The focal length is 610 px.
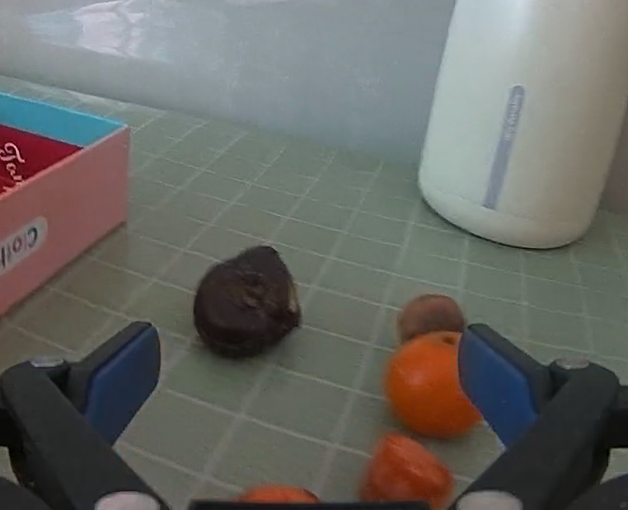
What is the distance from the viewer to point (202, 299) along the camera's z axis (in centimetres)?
25.5

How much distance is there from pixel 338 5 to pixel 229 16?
0.098 meters

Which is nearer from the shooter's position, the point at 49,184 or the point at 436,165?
the point at 49,184

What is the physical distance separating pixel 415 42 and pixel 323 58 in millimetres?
79

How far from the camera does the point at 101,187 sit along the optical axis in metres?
0.302

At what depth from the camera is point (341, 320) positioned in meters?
0.289

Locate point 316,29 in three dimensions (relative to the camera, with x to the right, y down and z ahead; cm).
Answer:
(0.2, -18.6, 48.4)

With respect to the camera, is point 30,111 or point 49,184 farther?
point 30,111

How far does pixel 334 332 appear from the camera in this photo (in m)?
0.280

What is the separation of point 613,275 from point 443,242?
114 millimetres

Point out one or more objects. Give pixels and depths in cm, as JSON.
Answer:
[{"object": "box", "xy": [62, 206], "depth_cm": 26.9}, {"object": "small brown fruit", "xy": [430, 315], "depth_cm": 25.5}, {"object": "dark wrinkled fruit", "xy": [247, 301], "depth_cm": 25.3}]

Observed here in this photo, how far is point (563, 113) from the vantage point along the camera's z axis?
0.332m

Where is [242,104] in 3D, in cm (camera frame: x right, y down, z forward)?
(-6.3, -13.3, 53.0)

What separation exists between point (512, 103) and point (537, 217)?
7.3 centimetres

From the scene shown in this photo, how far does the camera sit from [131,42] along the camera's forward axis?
537 millimetres

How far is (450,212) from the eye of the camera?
386 mm

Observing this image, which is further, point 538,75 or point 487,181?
point 487,181

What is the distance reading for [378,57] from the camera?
1.571 feet
